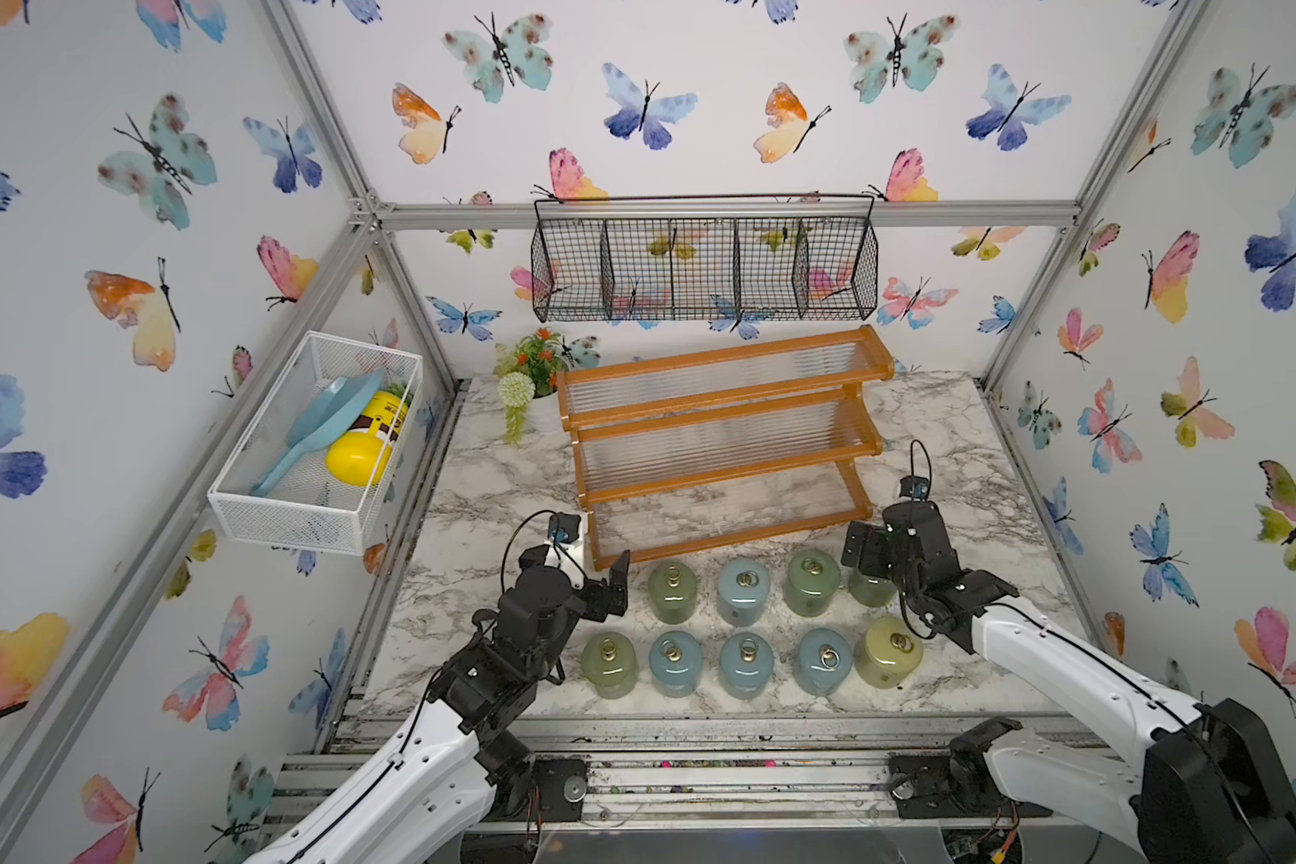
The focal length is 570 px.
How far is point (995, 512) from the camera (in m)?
1.037
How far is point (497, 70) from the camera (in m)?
0.811
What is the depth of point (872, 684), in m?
0.833
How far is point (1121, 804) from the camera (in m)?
0.479
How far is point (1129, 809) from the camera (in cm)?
47.1
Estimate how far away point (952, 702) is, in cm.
82.7
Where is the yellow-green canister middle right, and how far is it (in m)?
(893, 647), 0.787 m
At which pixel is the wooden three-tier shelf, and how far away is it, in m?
(757, 441), 0.944 m
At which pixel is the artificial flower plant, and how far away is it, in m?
(540, 355), 1.058 m
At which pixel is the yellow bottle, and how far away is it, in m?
(361, 457), 0.712 m
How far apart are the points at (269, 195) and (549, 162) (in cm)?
39.0
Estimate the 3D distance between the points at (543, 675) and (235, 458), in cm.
40.6
